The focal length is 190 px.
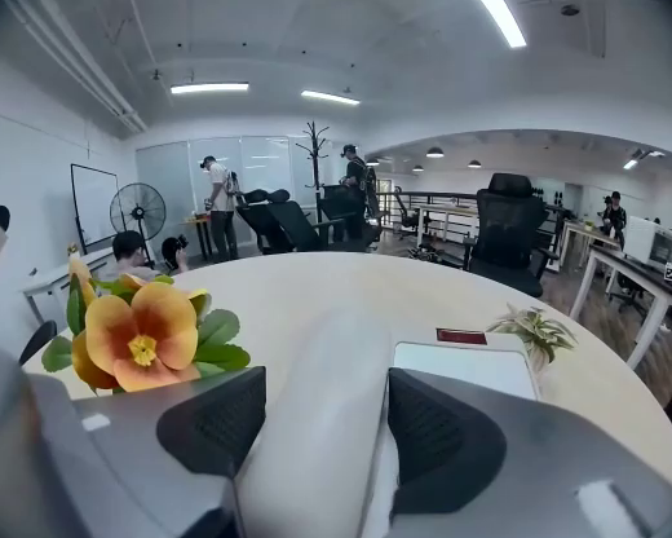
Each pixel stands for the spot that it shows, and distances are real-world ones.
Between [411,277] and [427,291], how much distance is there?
5.9 cm

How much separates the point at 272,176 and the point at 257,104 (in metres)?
1.676

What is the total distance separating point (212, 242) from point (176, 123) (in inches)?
102.88

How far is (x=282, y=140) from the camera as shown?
3912 mm

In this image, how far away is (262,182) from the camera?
4.014 metres

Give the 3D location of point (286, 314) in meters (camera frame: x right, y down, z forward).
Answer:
(-0.081, 0.075, 0.308)

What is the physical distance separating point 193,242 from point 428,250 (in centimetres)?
441.6

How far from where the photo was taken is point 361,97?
4138 mm

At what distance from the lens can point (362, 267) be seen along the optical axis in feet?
1.541

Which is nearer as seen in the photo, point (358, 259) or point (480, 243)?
point (358, 259)

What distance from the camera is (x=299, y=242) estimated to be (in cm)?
165.5

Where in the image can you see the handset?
(317, 492)

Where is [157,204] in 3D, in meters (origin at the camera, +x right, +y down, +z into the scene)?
(-2.444, -0.901, 2.035)

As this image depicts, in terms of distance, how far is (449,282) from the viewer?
0.378m

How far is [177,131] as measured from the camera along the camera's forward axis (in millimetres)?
2736

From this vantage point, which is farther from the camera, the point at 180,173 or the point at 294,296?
the point at 180,173

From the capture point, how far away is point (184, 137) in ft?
9.363

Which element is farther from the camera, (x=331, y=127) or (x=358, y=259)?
(x=331, y=127)
